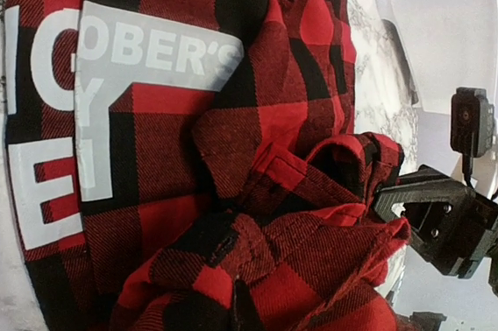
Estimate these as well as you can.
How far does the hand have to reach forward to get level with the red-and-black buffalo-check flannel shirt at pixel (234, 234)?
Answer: 0.7 centimeters
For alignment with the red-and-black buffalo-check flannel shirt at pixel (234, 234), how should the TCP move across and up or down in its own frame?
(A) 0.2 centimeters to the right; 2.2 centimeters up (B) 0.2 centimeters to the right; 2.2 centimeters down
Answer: A
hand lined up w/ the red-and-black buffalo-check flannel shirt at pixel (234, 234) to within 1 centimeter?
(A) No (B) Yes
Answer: A
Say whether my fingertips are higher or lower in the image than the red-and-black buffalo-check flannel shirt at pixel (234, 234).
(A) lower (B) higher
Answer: A
